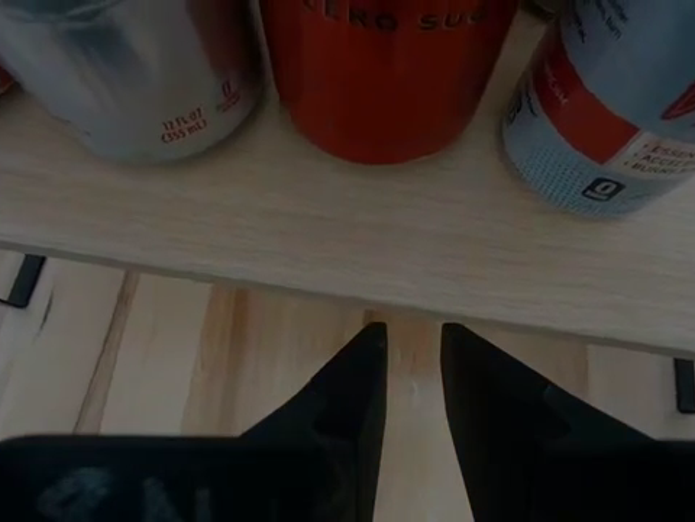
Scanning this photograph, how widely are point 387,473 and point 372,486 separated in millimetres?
197

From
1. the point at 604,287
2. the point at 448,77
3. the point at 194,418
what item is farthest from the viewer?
the point at 194,418

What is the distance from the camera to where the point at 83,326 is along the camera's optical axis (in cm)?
27.8

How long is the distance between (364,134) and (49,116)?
0.103 metres

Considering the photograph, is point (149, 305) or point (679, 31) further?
point (149, 305)

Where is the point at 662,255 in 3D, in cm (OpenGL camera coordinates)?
(10.0, 0.2, -14.2)

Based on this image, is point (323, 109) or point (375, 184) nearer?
point (323, 109)

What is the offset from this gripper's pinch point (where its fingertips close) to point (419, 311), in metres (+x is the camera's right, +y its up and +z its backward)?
(0.005, 0.005, -0.030)

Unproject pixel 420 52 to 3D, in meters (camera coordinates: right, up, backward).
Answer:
(0.016, 0.044, -0.099)

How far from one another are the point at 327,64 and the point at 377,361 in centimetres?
6.8

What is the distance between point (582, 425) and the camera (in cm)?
6.0

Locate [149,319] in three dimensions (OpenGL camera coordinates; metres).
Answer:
(-0.115, -0.034, -0.280)

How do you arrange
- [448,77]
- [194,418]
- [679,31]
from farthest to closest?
[194,418]
[448,77]
[679,31]

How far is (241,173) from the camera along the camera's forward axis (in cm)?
14.9

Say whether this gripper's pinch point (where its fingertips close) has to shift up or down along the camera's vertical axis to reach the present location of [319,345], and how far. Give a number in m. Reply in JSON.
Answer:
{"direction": "down", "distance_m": 0.030}

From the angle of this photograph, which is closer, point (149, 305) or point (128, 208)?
point (128, 208)

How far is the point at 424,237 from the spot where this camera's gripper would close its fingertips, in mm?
45

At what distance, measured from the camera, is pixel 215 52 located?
0.374ft

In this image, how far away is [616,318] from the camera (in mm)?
136

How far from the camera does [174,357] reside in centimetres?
27.3

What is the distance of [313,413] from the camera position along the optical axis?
0.065 m

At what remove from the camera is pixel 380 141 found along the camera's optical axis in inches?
5.10

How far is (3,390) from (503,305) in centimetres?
27.5

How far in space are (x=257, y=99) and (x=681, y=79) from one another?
112mm

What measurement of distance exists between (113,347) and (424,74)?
0.801 feet

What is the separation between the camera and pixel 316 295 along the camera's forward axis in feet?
0.462

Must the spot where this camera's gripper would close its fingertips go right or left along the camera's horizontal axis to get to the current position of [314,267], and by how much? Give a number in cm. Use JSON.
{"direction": "left", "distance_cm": 2.6}
